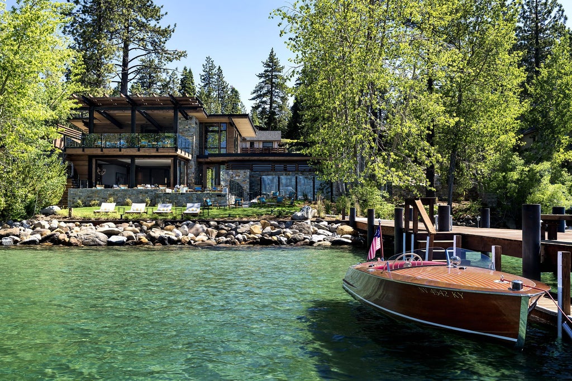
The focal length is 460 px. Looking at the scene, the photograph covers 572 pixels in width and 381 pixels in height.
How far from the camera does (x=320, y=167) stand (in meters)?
31.9

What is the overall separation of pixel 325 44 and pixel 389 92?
14.5ft

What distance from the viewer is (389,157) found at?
2494 cm

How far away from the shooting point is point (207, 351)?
731 cm

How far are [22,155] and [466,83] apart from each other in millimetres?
25536

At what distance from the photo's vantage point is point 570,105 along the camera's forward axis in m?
30.0

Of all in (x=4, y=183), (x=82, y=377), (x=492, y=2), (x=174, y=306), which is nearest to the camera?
(x=82, y=377)

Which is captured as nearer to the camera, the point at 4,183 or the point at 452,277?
the point at 452,277

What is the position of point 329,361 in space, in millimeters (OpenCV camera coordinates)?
(648, 2567, 6863)

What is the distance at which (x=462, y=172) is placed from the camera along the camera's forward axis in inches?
1195

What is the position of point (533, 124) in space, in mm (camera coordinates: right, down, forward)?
(17407, -4671, 32219)

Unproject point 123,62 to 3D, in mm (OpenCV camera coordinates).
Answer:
(-15791, -12460, 44469)

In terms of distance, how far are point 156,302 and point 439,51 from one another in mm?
23556

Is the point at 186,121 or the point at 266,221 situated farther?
the point at 186,121

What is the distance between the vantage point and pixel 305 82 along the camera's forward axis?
27.0m

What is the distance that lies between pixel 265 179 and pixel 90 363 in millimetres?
31234

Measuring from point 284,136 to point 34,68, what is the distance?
135ft

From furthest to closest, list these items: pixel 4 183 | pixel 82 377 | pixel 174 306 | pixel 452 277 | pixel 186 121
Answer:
pixel 186 121 → pixel 4 183 → pixel 174 306 → pixel 452 277 → pixel 82 377

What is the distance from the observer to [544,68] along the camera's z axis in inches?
1260

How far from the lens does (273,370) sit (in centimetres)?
654

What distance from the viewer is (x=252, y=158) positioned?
123 ft

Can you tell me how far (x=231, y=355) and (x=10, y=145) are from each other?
20.5 metres

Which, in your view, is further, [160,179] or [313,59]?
[160,179]
